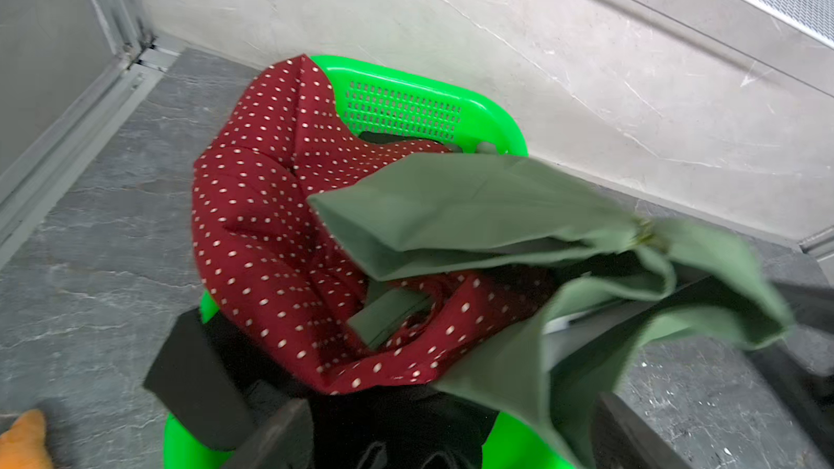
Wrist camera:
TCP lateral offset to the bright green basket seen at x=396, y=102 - left by 66 millimetres
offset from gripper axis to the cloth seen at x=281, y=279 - left by 108 millimetres, down by 41 millimetres
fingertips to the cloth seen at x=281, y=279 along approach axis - 120 millimetres
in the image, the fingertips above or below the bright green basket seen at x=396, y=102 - below
